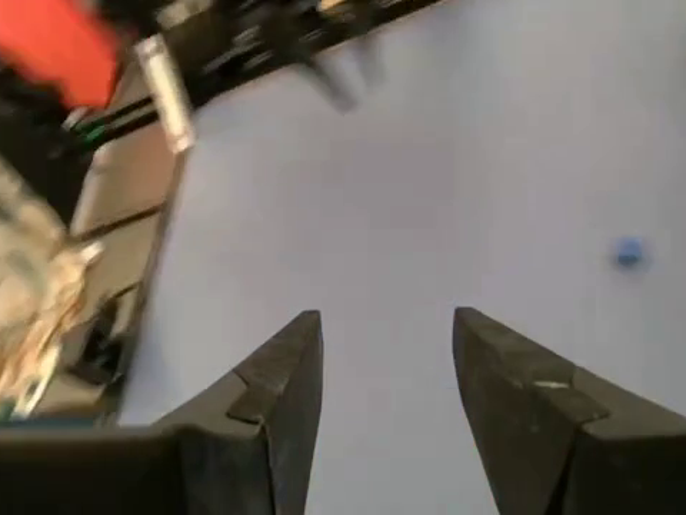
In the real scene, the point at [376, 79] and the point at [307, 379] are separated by 511mm, point to point.
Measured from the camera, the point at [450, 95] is 466mm away.
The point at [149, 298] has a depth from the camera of 472mm.
